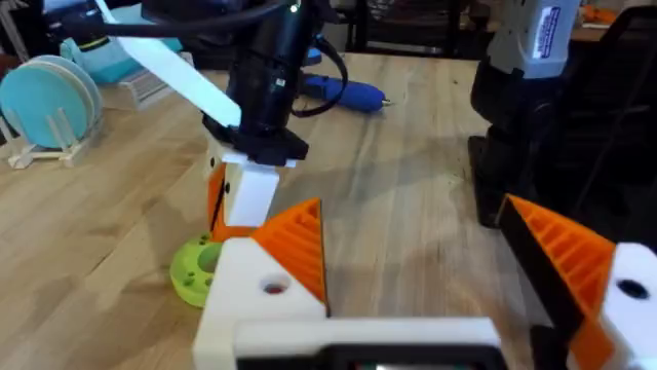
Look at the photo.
From the camera's viewpoint, the farther of pixel (360, 74) and pixel (49, 83) is pixel (360, 74).
The vector from pixel (128, 118) to pixel (366, 91) has a length of 16 inches.
Pixel (463, 22) is at a depth of 71 inches.
